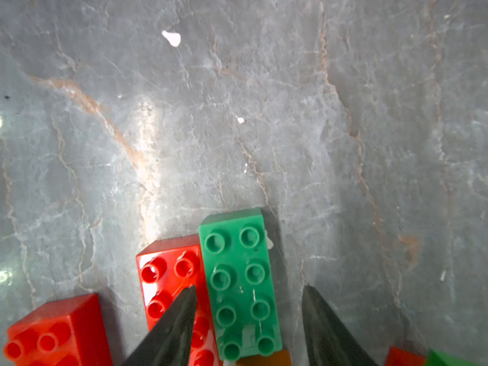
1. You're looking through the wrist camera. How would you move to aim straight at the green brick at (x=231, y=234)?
left by 1.0 cm, up by 2.1 cm
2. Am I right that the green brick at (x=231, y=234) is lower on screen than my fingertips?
no
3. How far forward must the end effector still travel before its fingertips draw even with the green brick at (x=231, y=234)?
roughly 1.5 cm
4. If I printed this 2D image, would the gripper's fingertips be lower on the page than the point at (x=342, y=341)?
no
